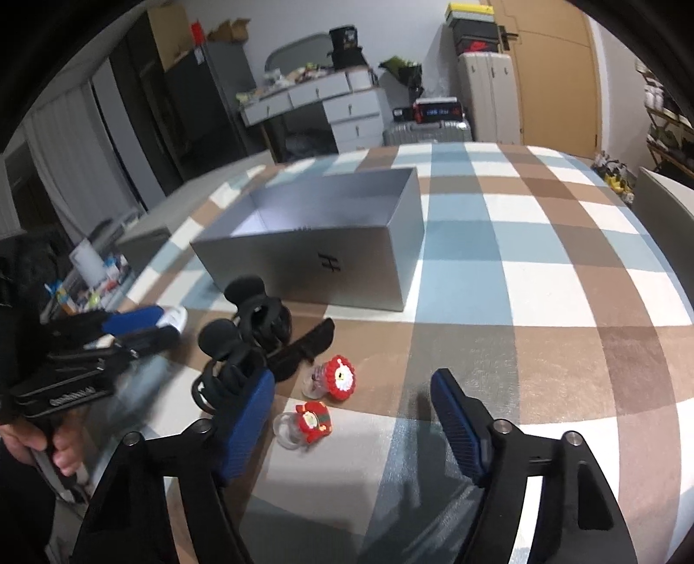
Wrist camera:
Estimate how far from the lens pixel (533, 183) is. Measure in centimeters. 26.2 centimeters
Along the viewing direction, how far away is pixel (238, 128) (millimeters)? 1537 millimeters
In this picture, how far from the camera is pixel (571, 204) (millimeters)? 215 millimeters
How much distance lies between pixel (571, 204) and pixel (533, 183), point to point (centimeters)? 6.5 centimeters
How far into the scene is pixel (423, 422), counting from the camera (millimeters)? 120 millimeters
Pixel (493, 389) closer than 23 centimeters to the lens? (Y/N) Y
